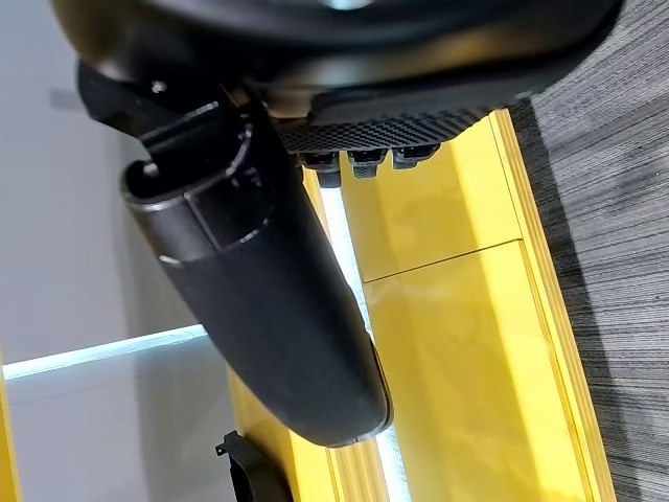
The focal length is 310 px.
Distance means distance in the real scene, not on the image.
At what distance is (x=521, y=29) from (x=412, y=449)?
0.900 meters

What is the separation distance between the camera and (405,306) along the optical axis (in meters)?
0.738

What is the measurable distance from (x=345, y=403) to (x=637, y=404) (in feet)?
2.455

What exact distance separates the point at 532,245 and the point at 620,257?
0.677ft

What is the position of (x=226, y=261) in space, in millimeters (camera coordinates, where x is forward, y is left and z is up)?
(61, 21, -1)

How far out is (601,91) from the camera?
0.533 metres

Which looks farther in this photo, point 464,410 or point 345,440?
point 464,410

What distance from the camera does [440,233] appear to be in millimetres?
628

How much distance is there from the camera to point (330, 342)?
78 millimetres

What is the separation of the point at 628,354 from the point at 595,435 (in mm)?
188

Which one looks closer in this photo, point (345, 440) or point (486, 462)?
point (345, 440)

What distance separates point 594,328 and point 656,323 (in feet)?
0.308

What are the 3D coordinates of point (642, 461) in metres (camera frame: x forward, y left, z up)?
(0.554, -0.560, -0.367)

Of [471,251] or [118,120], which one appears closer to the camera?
[118,120]

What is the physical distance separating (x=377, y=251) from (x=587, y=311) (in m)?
0.442

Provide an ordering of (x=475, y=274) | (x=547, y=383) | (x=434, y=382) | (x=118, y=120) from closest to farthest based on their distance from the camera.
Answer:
(x=118, y=120) < (x=547, y=383) < (x=475, y=274) < (x=434, y=382)

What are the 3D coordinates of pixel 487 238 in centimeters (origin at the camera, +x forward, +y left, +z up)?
(54.8, -26.9, 3.5)

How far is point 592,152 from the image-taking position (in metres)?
0.563

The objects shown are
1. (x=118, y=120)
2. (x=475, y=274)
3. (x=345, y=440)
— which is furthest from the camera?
(x=475, y=274)

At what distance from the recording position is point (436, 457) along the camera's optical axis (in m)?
0.710

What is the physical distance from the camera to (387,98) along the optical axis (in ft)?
0.187

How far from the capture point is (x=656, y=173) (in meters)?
0.500

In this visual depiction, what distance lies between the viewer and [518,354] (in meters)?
0.522
